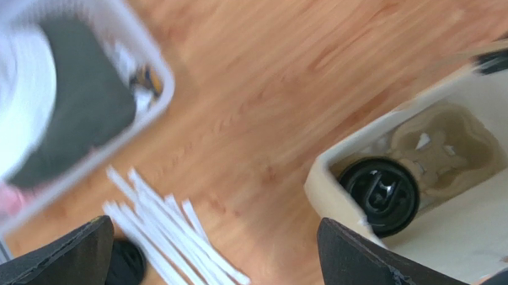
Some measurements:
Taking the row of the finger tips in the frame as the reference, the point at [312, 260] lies below it.
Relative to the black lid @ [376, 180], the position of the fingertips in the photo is lower.
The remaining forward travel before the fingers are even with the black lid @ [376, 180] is 165 millimetres.
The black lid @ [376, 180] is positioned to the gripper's right.
